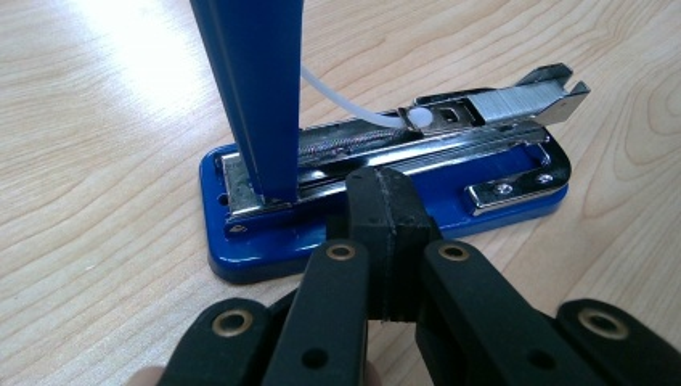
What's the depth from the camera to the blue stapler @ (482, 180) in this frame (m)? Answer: Looks like 0.120 m.
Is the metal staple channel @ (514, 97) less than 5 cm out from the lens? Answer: No
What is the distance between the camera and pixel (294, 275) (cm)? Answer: About 11.1 cm.
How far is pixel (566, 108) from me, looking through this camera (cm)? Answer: The depth is 12.0 cm.
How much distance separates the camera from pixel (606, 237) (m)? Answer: Maybe 0.130 m.
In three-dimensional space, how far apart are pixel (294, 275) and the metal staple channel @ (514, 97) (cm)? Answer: ~9.4 cm
